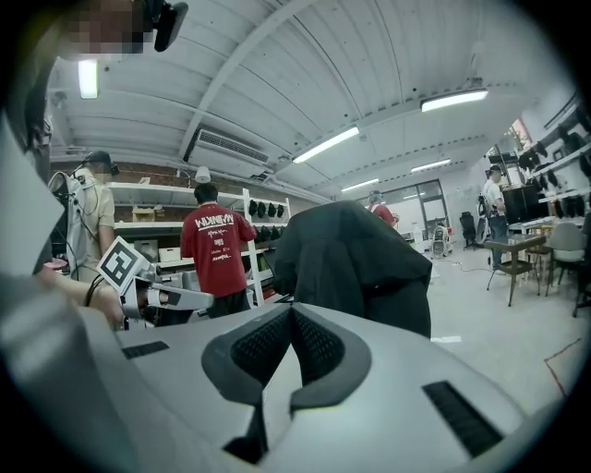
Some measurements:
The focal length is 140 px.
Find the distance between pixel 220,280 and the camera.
95.1 centimetres
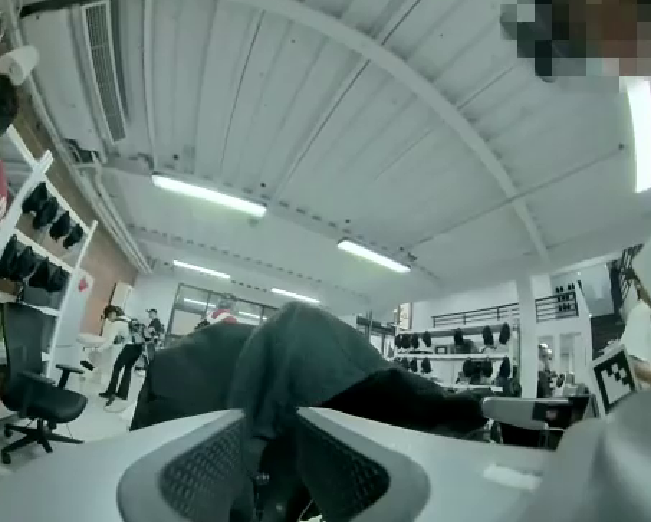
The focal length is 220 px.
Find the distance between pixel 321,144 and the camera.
198.0 centimetres
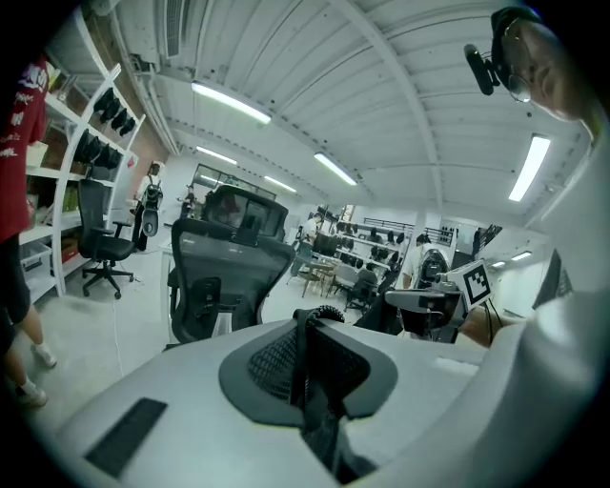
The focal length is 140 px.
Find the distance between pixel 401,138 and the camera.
161.7 centimetres
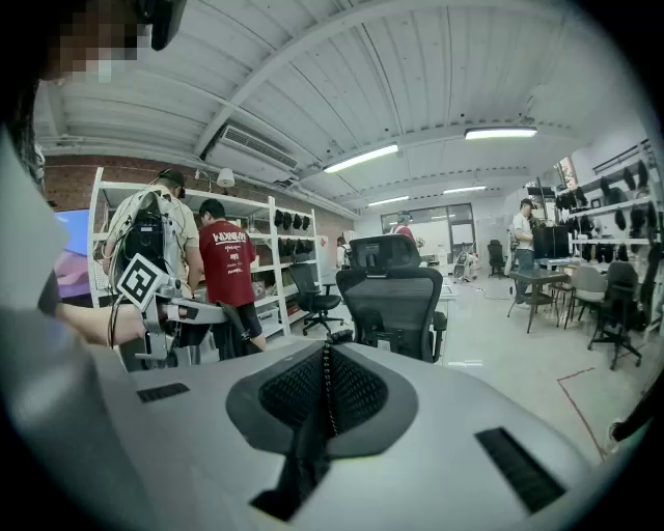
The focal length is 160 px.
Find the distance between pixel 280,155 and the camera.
206.4 centimetres
